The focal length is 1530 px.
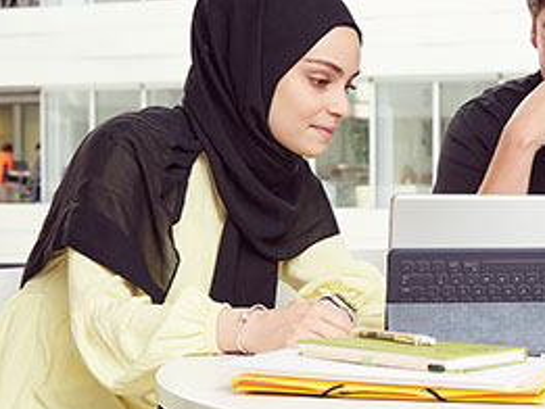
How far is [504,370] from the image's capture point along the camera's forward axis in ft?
5.37

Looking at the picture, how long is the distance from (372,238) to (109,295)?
1289cm

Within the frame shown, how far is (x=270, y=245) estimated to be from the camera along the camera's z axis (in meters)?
2.14

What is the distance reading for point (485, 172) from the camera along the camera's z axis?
2.56m

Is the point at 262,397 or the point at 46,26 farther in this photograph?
the point at 46,26

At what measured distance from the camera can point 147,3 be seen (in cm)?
1679

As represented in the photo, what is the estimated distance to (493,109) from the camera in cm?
255

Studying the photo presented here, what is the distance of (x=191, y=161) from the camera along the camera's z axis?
206 cm

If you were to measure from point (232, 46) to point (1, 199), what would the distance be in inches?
667

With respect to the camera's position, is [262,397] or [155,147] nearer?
[262,397]

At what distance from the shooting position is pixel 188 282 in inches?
81.5

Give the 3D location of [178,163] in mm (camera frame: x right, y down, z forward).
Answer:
(-121, -53, 2047)

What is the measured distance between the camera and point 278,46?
2067 millimetres

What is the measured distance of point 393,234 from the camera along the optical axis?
1902mm

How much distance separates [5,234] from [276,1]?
16252 mm

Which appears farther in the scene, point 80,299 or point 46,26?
point 46,26

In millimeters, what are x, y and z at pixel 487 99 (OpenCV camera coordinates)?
(362, -179, 2563)

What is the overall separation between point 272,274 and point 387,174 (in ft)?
43.1

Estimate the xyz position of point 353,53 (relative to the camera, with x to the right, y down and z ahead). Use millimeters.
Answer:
(112, -208, 2107)

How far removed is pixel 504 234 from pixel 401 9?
13.1 metres

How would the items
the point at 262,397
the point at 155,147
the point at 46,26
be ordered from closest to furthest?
1. the point at 262,397
2. the point at 155,147
3. the point at 46,26

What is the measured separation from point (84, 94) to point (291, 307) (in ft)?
52.9

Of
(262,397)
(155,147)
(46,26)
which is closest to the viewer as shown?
(262,397)
